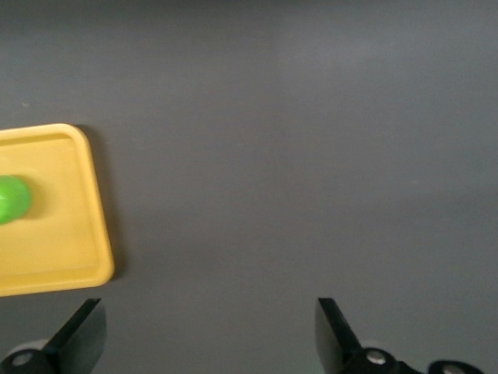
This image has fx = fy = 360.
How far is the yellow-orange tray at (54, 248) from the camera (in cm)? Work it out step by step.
Real size ~ 26.1 cm
Opposite edges: (4, 130), (22, 292)
Size in pixels = sqrt((22 - 4)**2 + (292 - 130)**2) = 163 px
Distance = focal length * real size / size in pixels = 360 * 26.1 / 163 = 57.6 cm
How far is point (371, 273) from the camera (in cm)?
61.2
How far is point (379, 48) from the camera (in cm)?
53.1
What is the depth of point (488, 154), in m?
0.570
